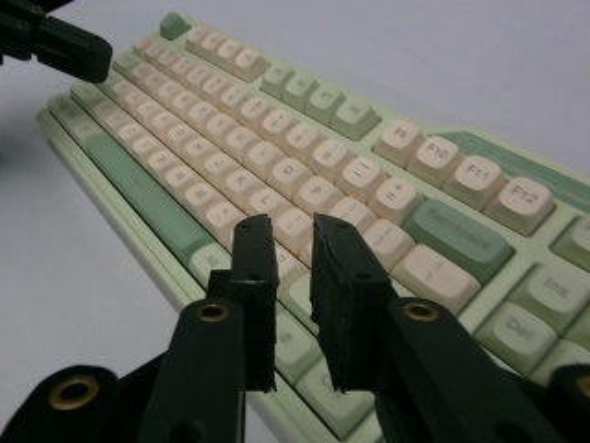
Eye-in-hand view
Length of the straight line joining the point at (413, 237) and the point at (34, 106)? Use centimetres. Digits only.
32.9
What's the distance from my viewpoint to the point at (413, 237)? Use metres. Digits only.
0.166
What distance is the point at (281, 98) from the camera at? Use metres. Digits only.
0.231
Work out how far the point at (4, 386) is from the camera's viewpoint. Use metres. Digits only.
0.175
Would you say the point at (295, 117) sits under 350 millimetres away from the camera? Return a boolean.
true
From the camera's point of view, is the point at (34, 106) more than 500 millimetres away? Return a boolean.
false
